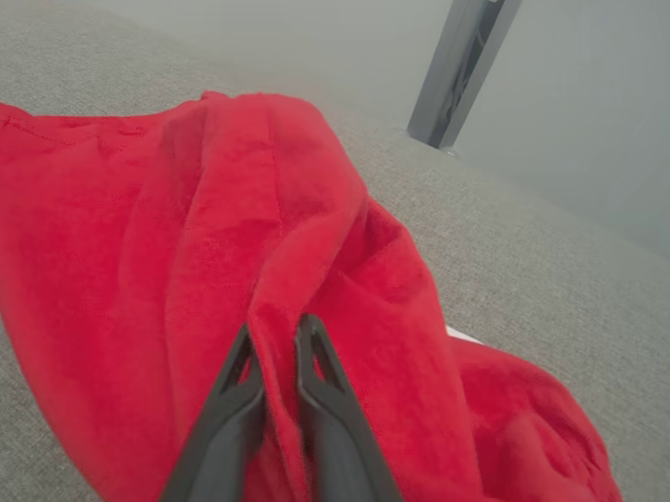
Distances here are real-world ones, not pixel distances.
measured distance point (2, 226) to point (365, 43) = 0.562 m
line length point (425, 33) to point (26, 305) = 0.570 m
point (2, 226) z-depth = 0.156 m
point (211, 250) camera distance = 0.118 m
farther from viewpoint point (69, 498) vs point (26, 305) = Point (26, 305)
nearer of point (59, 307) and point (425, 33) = Point (59, 307)
